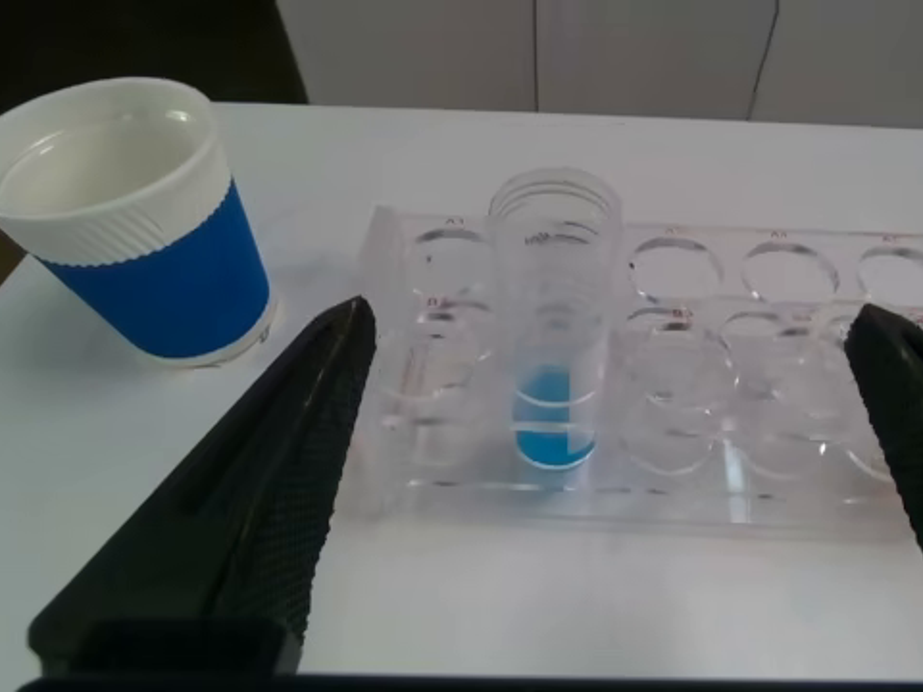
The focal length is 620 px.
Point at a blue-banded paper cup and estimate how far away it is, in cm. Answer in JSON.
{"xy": [122, 212], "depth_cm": 18.9}
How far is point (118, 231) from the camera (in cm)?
19.3
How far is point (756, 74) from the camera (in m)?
1.075
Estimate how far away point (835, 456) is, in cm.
21.9
